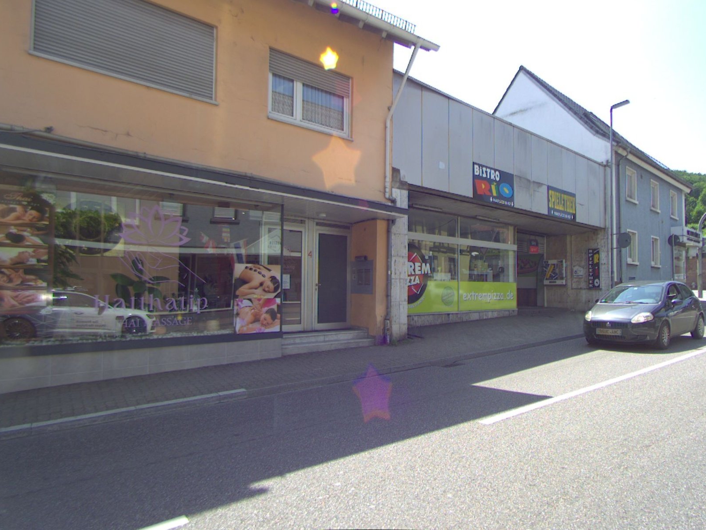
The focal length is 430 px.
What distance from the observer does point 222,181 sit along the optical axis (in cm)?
668

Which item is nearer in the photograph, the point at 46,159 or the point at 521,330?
the point at 46,159

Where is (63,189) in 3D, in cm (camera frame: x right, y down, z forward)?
(-520, -130, 807)

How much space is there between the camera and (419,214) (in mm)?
14301

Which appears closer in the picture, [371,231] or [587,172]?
[371,231]

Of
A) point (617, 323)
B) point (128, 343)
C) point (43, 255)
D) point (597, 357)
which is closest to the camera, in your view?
point (43, 255)

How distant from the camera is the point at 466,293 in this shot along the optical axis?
45.8ft

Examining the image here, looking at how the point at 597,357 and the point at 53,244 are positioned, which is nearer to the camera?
the point at 53,244

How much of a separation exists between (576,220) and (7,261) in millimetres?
16593

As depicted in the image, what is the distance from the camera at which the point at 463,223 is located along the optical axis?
16.2 meters

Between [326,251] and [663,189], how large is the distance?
21848 millimetres

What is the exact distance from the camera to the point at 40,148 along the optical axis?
5279 millimetres

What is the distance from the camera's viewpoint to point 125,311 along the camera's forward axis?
739 centimetres

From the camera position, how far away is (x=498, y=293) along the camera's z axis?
15.0 metres

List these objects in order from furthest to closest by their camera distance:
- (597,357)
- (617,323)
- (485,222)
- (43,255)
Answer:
(485,222) > (617,323) > (597,357) > (43,255)

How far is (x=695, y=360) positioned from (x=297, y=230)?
8.29 meters

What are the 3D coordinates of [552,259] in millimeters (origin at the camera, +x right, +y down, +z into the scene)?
(8551, -209, 18239)

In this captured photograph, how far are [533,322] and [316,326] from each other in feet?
23.6

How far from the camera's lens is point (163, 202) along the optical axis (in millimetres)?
7334

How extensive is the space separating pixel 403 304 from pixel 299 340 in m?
2.73

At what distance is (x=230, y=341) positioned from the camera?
760 centimetres

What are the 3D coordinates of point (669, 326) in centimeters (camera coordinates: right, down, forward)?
(724, 135, 961)

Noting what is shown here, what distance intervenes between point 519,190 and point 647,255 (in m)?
11.9
